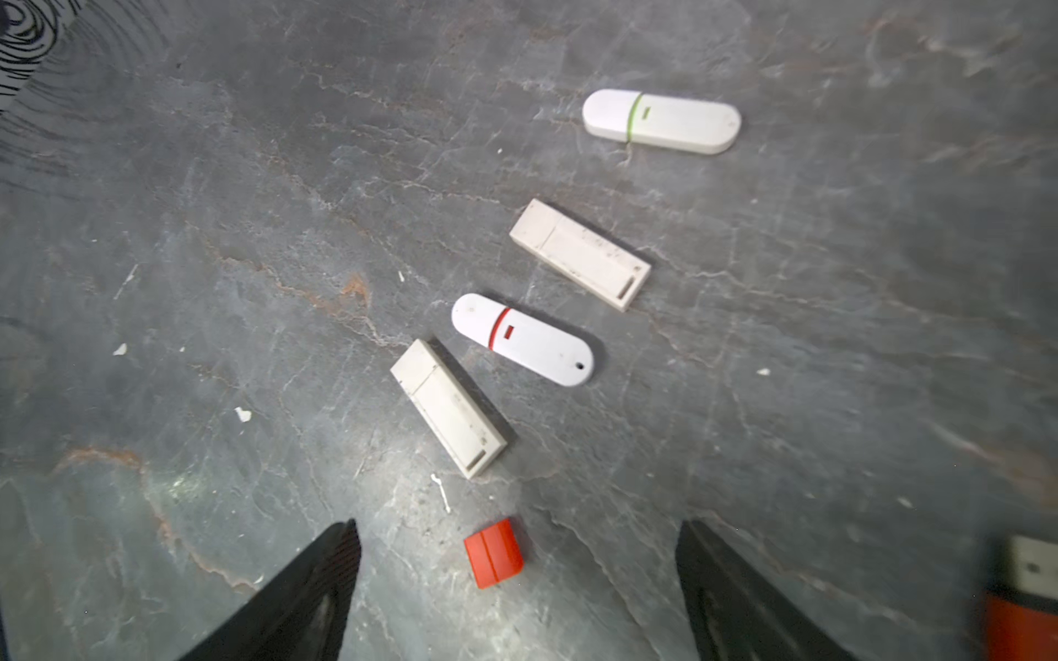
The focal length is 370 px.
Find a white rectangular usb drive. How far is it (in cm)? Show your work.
Position in the image: (453, 416)
Endpoints: (402, 355), (489, 463)
Size in pixels = sqrt((489 - 402)**2 + (463 - 355)**2) = 139 px
Physical size ~ 5.6 cm
Depth = focal length * physical size / size in pixels = 370 * 5.6 / 139 = 14.9 cm
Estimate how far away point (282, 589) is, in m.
0.069
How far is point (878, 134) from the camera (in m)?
0.127
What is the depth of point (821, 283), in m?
0.123
